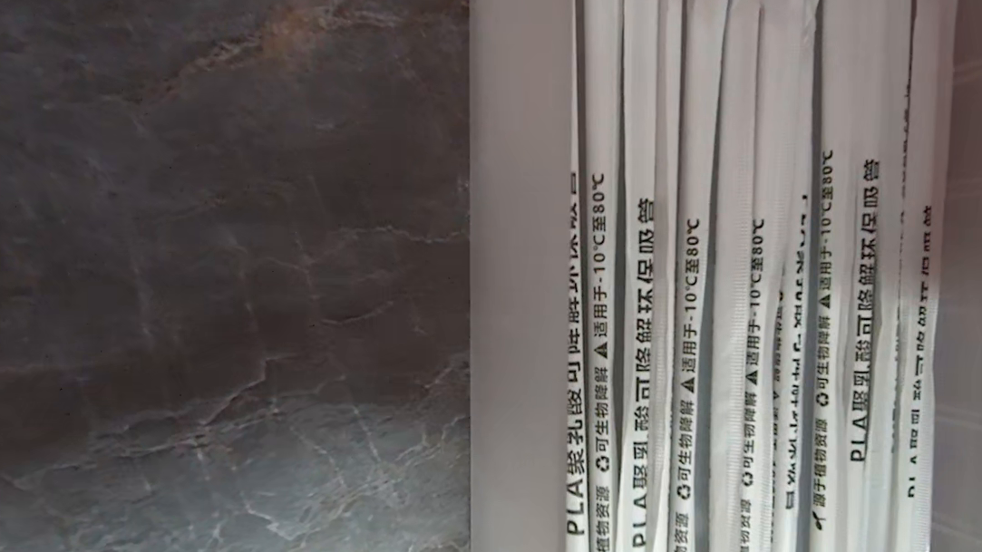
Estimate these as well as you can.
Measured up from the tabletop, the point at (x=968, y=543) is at 20 mm.
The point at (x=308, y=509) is 0 mm above the tabletop.
